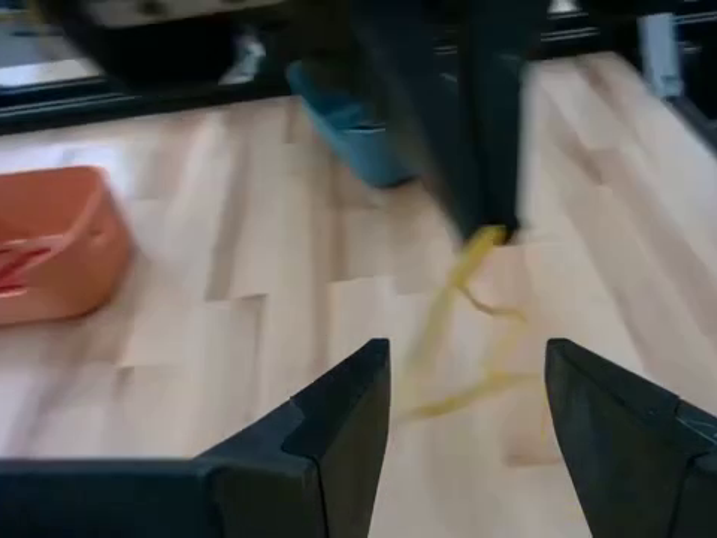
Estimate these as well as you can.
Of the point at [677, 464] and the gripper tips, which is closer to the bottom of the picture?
the point at [677, 464]
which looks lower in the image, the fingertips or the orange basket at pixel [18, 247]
the fingertips
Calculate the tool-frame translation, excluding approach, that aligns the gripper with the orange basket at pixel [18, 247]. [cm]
32.6 cm left and 5.2 cm down
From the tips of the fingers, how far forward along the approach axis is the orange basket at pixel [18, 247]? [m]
0.257 m
